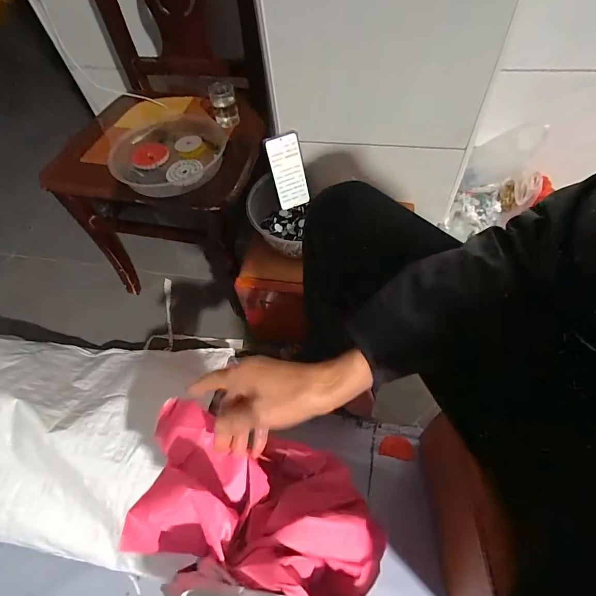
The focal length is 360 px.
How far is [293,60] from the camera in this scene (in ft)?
2.056

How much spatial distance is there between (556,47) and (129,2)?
942 millimetres

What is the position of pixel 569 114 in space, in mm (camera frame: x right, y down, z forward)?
(754, -508, 995)

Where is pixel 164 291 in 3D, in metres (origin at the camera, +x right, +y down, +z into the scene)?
(-0.392, -0.020, 1.055)

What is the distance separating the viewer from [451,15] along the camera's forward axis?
0.703m

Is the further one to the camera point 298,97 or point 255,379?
point 298,97

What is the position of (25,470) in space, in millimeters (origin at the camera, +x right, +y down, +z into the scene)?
(-510, 322, 670)

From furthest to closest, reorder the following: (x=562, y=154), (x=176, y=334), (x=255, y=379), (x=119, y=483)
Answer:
(x=562, y=154) → (x=176, y=334) → (x=119, y=483) → (x=255, y=379)

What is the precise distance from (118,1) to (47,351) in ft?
2.591

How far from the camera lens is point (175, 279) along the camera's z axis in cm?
106.6

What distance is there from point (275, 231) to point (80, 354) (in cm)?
57.5

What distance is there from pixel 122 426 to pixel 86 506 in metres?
0.163

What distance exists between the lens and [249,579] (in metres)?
0.299

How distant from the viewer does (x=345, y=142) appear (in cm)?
75.0

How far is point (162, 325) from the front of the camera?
1029 mm

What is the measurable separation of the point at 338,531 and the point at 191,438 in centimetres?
19.3

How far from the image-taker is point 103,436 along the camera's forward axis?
0.672m

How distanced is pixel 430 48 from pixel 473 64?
143 mm

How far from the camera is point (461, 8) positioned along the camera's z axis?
26.96 inches

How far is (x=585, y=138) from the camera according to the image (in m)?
1.064

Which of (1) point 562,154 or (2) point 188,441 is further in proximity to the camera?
(1) point 562,154

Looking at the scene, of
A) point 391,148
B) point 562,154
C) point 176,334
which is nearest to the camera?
point 391,148

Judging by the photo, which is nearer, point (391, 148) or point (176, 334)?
point (391, 148)
